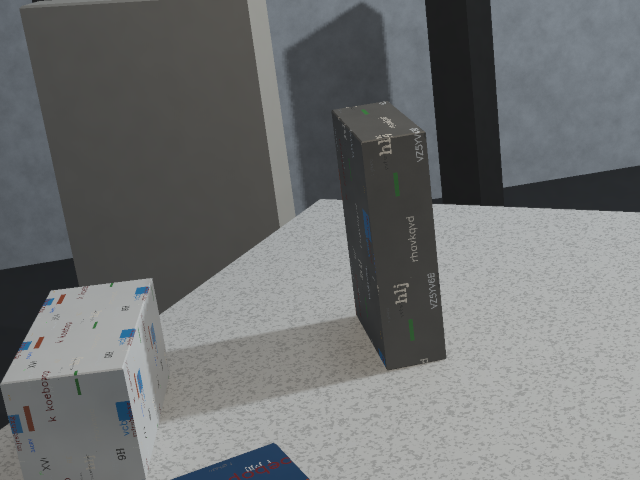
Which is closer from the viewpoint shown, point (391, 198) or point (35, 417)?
point (35, 417)

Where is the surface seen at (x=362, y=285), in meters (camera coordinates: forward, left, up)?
(0.750, -0.030, -0.032)

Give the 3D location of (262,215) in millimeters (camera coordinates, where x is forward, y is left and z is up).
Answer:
(1796, 96, 41)

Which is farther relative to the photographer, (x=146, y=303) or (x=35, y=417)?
(x=146, y=303)

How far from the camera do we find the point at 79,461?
61.7cm

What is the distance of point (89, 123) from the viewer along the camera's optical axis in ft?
6.219

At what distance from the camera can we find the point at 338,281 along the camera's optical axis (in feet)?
2.853

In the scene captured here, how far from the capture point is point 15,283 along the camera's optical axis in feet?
10.068

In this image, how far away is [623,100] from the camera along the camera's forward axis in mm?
3299

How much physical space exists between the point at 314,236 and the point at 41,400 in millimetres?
414

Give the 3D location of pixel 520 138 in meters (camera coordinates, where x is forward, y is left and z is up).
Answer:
(3.292, -0.612, 0.310)

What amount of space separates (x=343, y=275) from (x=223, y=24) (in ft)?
2.988

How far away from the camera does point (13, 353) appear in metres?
2.611

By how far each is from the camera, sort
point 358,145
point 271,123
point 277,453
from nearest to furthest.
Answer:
point 277,453 < point 358,145 < point 271,123

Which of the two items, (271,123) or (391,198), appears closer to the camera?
(391,198)

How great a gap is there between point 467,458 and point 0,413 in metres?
1.900

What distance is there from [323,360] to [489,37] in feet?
7.196

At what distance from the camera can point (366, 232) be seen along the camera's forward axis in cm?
69.7

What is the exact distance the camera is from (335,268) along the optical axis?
897mm

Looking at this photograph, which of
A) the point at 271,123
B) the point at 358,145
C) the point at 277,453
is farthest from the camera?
the point at 271,123

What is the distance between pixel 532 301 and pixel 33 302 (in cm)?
232.2

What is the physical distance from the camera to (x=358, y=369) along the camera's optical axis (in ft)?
2.364

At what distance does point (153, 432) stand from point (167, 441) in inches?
0.40
